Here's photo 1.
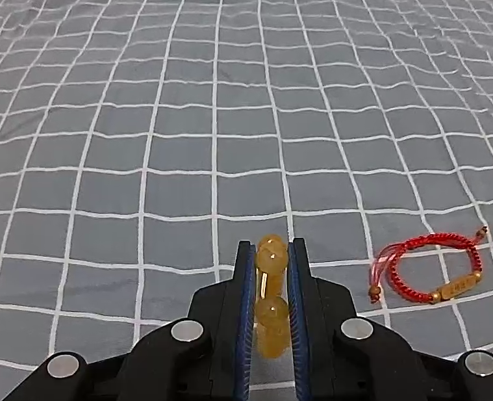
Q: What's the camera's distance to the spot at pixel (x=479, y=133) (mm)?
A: 318
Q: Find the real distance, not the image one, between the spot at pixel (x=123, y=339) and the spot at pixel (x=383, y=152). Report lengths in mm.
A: 229
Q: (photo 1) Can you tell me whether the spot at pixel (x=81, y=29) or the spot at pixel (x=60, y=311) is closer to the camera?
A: spot at pixel (x=60, y=311)
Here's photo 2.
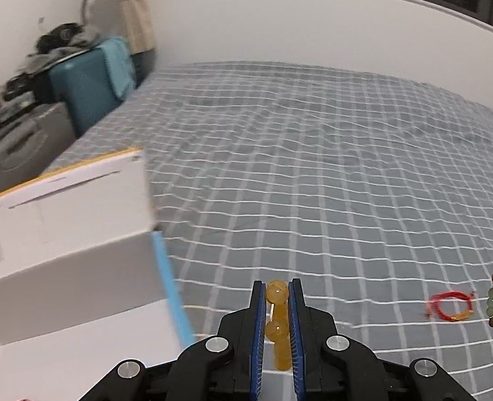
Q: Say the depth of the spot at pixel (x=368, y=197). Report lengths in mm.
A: 509
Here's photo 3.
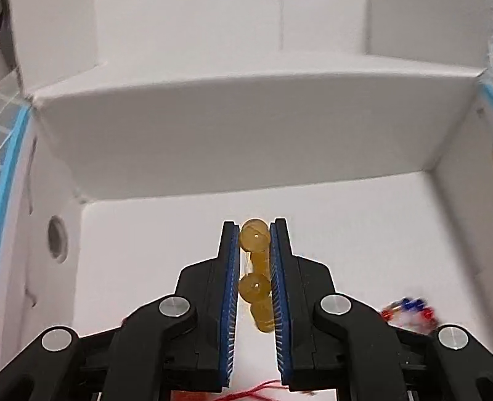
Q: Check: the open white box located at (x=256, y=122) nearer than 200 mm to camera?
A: no
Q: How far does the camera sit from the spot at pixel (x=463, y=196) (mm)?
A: 291
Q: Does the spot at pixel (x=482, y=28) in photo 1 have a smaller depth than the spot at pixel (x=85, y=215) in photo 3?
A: no
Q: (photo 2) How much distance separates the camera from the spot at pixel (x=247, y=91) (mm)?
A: 900
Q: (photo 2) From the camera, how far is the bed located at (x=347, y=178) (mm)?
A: 563
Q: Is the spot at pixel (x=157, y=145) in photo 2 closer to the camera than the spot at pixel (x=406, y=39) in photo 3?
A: no
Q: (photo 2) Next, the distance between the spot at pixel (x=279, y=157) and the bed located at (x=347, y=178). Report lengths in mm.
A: 161
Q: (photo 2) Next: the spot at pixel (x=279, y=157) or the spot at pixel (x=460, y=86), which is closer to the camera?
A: spot at pixel (x=279, y=157)
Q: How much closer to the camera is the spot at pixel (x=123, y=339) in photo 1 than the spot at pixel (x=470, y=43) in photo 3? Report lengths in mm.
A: 43
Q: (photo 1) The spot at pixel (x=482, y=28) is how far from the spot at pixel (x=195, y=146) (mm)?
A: 462
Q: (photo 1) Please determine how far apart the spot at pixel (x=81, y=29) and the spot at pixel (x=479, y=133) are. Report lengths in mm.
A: 441
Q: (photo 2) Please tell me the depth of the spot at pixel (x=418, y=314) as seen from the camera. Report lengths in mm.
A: 300
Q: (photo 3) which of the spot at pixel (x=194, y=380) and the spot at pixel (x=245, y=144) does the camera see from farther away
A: spot at pixel (x=245, y=144)
